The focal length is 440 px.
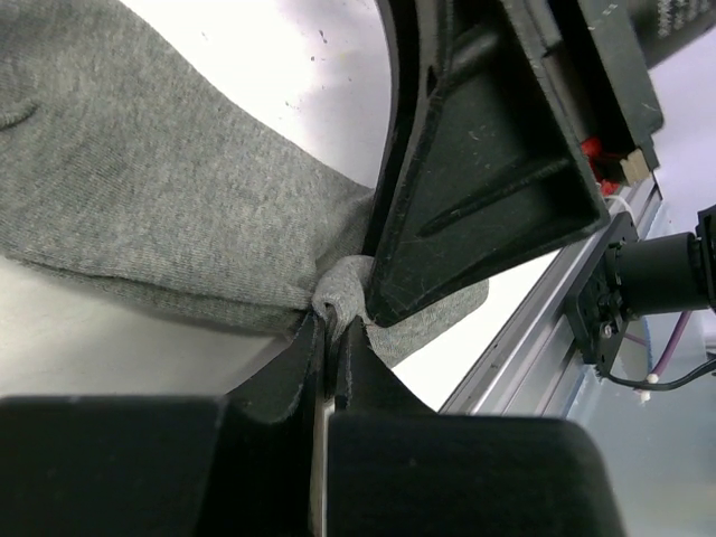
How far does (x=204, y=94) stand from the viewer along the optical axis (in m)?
0.150

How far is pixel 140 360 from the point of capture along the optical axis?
126mm

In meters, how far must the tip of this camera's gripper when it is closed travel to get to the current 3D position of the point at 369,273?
0.020

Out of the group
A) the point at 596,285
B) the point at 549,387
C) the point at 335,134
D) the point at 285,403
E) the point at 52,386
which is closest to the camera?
the point at 285,403

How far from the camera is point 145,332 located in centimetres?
12.9

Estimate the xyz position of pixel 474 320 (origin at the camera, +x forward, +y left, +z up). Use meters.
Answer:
(0.242, -0.066, -0.027)

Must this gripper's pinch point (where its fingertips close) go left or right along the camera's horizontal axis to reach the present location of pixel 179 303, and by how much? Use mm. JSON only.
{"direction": "left", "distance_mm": 48}

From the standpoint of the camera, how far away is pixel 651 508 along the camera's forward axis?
364 millimetres

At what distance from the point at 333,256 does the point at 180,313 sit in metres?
0.060

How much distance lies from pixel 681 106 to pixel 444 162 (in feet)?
1.862

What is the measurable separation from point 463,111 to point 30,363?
0.438 ft

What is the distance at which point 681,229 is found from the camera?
0.591m

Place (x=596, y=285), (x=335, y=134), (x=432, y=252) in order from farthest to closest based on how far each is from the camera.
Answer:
(x=596, y=285) → (x=335, y=134) → (x=432, y=252)

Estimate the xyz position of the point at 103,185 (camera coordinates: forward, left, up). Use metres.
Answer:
(0.123, 0.071, 0.024)

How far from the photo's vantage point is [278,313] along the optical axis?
0.491 ft

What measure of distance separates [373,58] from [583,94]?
12.9 cm

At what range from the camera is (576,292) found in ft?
1.040

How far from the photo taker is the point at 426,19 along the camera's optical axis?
0.385 feet

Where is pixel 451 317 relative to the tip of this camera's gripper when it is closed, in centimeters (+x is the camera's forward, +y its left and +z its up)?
(2.1, -4.3, 0.0)

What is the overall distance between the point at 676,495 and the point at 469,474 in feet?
1.704

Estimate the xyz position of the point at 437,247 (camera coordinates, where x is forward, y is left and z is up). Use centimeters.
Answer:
(14.0, -2.6, 0.8)

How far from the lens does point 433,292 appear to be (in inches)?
5.73

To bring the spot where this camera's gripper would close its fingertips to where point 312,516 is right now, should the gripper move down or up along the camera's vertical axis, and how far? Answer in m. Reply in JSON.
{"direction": "down", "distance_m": 0.026}

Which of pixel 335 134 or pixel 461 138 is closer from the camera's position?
pixel 461 138

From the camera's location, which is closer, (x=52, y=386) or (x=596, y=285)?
(x=52, y=386)

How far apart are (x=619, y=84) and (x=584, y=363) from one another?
0.258 meters

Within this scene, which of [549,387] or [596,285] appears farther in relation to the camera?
[596,285]
